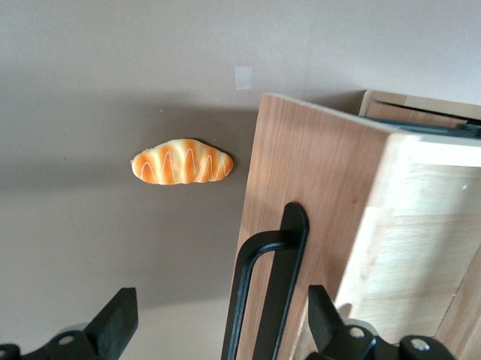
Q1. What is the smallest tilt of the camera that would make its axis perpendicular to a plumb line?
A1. Roughly 63 deg

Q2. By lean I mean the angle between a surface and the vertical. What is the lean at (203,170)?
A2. Roughly 82 deg

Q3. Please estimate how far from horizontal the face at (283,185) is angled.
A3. Roughly 90 deg

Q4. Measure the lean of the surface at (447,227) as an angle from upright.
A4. Roughly 89 deg

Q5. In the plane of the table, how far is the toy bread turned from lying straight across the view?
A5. Roughly 5 deg

